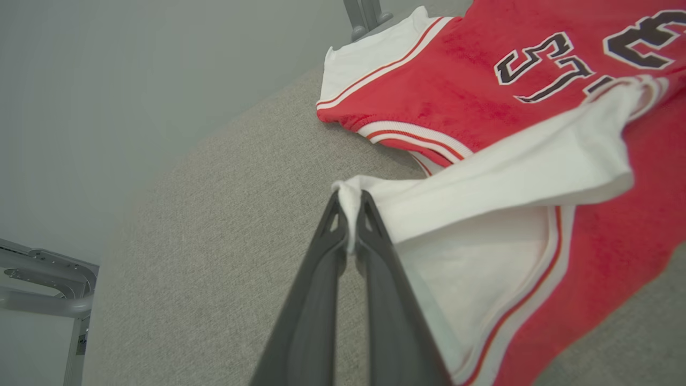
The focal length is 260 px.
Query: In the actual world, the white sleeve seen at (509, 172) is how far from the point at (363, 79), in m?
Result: 0.18 m
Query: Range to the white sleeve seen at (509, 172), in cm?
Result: 10 cm
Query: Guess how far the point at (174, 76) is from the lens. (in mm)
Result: 532 mm
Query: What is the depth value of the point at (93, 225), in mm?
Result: 672 mm
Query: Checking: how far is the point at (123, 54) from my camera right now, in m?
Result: 0.47 m
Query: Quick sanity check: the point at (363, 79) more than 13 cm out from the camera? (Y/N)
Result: Y
